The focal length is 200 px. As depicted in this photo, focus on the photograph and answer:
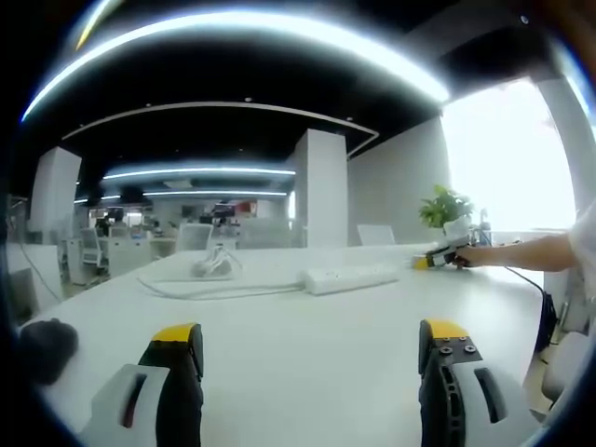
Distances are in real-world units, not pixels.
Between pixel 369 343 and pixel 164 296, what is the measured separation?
28.2cm

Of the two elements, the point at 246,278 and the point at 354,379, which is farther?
the point at 246,278

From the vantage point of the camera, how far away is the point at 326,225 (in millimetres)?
3108

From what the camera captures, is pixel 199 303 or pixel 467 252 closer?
pixel 199 303

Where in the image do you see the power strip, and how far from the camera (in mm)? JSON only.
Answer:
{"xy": [352, 277], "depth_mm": 330}

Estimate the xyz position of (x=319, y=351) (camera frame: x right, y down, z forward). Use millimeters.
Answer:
(13, 107, 150)

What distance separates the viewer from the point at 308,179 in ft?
9.942

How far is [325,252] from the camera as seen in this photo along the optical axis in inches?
27.56

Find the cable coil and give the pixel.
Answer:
[212,265]

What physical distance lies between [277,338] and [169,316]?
13.5 cm

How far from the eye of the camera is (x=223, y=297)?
0.266m

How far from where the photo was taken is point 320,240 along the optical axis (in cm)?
308.7

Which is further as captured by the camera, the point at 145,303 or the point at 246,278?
the point at 246,278

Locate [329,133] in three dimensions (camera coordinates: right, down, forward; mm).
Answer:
(424, -1650, 3107)

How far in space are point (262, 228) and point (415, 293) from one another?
1.155 meters

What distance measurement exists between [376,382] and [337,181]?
10.577ft

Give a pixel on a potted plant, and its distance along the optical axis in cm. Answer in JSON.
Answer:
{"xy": [445, 209], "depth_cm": 81.1}

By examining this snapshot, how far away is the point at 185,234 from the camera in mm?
1570

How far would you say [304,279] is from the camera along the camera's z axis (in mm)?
338

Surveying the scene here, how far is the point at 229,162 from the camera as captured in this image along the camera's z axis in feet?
13.128
